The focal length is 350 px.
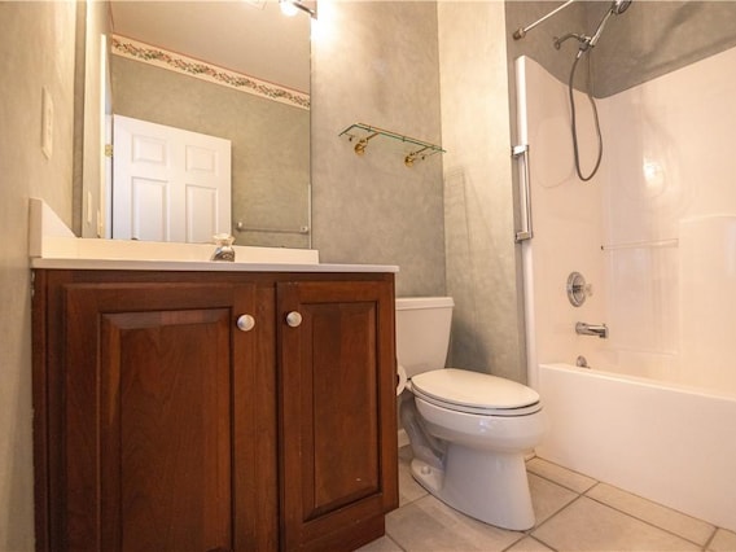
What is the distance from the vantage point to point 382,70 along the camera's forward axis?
5.64ft

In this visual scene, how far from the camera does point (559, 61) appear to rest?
1.84 metres

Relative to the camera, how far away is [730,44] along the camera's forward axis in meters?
1.59

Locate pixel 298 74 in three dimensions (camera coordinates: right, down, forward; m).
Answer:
(-0.29, -0.84, 1.48)

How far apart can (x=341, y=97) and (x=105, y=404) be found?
4.75 feet

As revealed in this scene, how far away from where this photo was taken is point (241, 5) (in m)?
1.39

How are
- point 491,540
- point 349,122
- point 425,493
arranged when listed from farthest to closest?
point 349,122, point 425,493, point 491,540

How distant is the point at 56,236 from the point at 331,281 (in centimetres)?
58

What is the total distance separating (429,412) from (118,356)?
2.95 feet

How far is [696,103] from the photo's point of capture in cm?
167

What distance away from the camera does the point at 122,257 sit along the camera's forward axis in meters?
1.09

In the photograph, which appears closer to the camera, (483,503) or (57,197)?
(57,197)

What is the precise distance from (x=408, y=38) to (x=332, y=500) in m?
2.03

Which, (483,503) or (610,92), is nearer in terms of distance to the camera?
(483,503)

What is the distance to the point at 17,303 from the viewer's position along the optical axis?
0.53 metres

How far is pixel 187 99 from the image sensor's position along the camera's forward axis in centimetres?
126

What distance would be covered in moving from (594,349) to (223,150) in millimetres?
1925

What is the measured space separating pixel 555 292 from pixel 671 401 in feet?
1.96

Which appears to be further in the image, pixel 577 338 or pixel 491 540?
pixel 577 338

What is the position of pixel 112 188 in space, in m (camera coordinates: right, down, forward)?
(-0.82, -0.28, 1.14)

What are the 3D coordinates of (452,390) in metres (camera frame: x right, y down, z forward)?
(0.29, 0.38, 1.18)

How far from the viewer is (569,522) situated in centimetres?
111

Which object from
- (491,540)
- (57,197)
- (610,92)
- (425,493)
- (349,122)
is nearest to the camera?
(57,197)
